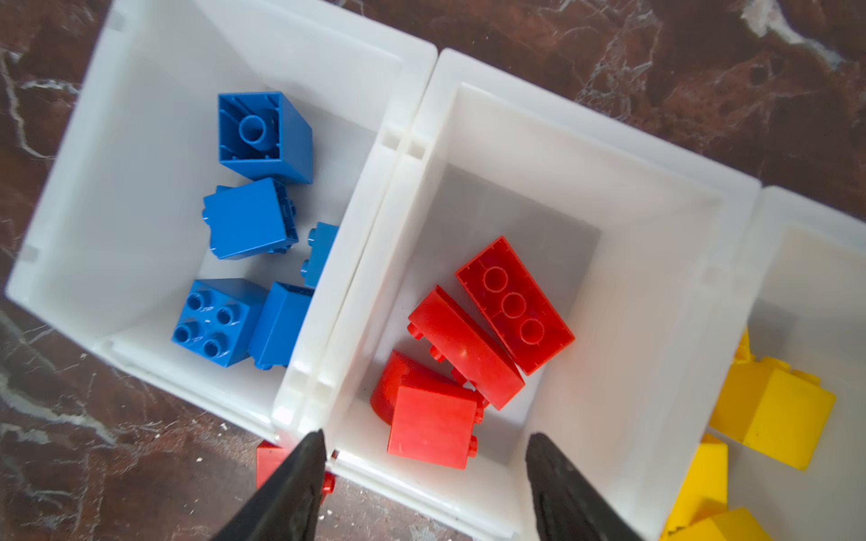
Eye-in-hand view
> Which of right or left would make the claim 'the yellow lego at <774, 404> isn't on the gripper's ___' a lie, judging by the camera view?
Right
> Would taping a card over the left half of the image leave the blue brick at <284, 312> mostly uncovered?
No
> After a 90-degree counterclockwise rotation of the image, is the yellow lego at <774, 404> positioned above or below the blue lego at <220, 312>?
Above
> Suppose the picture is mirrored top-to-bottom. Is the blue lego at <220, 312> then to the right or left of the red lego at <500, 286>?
Left
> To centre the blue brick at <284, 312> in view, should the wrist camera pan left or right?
Left
